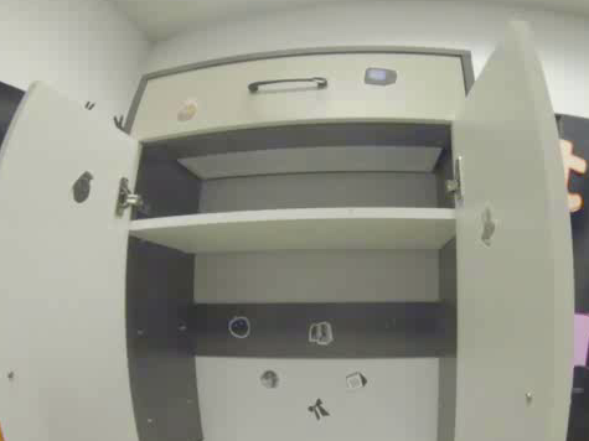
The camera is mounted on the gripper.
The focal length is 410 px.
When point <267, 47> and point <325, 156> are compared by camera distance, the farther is point <267, 47>.
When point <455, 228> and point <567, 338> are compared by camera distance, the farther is point <455, 228>.
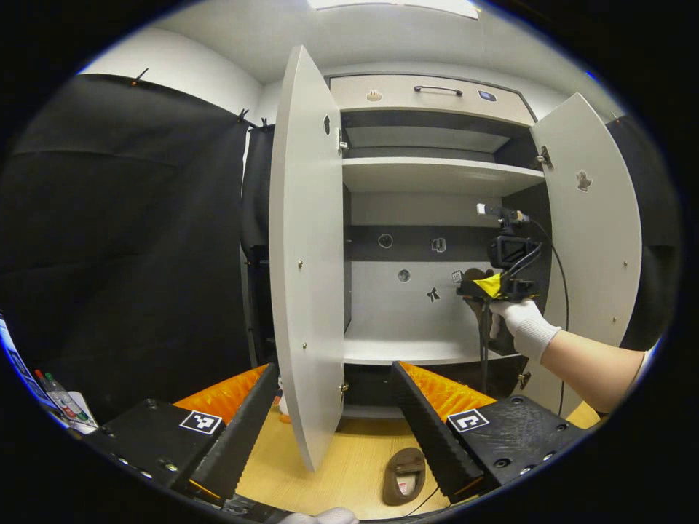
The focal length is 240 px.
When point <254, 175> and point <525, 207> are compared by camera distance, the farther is point <254, 175>.
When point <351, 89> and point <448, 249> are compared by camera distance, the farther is point <448, 249>.
